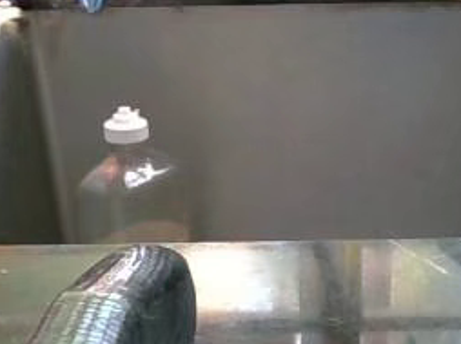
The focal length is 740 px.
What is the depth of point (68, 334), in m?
0.071
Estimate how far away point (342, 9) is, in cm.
53.1
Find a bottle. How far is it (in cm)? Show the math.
Position in the image: (131, 198)
Edge pixels: (86, 175), (180, 175)
Span in pixels = 180 - 86 = 94 px
Physical span ≈ 6.4 cm
Depth = focal length * physical span / span in pixels = 740 * 6.4 / 94 = 50.4 cm
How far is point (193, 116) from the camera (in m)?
0.564
